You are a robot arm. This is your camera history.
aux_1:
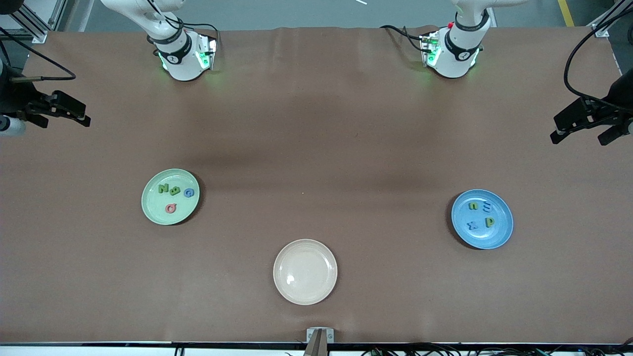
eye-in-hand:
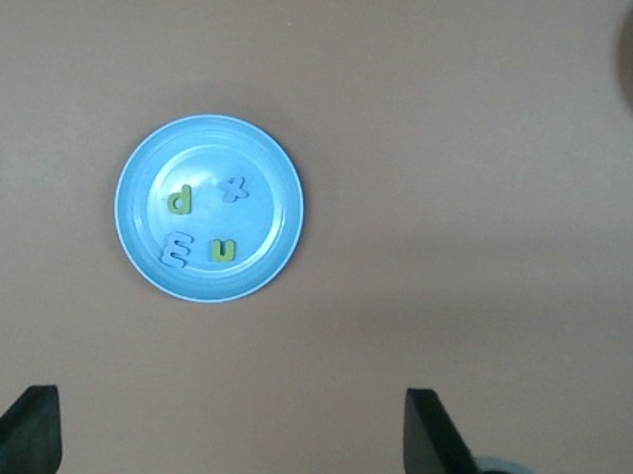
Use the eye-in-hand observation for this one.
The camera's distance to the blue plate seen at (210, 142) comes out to 0.625 meters.
